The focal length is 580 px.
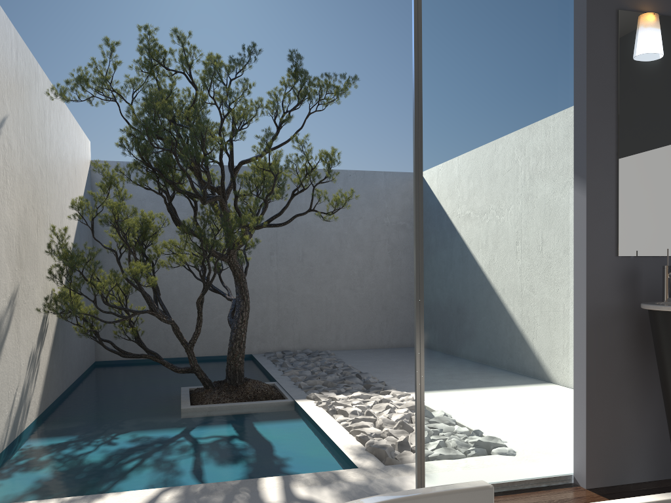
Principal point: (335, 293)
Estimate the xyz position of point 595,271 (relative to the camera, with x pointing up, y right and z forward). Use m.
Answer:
(0.11, 1.34, 3.00)

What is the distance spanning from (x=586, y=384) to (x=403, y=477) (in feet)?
3.62

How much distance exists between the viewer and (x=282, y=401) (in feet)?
17.4

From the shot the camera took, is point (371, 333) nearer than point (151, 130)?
No

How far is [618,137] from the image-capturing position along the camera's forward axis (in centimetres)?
301

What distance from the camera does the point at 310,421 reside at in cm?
465

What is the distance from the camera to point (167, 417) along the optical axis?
4.90m

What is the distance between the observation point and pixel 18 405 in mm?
4214

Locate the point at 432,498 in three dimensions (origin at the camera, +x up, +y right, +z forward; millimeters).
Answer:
(-382, 180, 1078)

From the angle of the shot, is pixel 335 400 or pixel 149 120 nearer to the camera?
pixel 149 120

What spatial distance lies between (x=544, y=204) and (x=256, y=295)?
5.95 meters

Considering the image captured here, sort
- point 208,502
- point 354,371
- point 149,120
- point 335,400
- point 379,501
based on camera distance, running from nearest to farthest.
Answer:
point 379,501
point 208,502
point 149,120
point 335,400
point 354,371

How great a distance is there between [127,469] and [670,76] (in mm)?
3819

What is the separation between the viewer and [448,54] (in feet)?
9.46

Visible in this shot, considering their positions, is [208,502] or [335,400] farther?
[335,400]

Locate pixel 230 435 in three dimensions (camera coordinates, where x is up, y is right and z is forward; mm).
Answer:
(-1058, -785, 4327)

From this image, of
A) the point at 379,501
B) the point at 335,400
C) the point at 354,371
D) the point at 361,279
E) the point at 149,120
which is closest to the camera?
the point at 379,501

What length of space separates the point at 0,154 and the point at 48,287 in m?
1.64

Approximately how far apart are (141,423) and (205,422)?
52cm

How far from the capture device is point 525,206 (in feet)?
9.89

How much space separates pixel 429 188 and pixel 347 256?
6004mm

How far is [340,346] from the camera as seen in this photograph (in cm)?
888

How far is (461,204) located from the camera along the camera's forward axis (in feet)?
9.58
